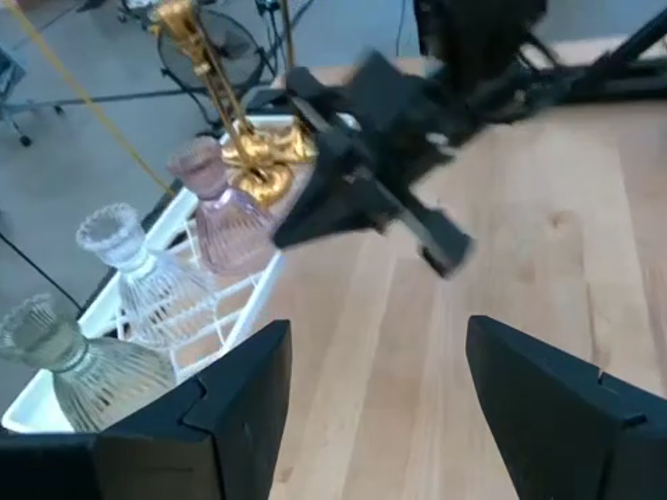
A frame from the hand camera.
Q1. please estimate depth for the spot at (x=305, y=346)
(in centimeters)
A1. 45.6

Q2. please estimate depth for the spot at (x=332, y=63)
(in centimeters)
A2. 271.6

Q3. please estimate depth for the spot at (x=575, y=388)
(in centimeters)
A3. 6.7

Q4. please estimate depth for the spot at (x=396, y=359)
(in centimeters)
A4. 42.1

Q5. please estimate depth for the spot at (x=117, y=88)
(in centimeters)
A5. 328.3

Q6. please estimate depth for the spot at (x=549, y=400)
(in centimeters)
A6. 7.1

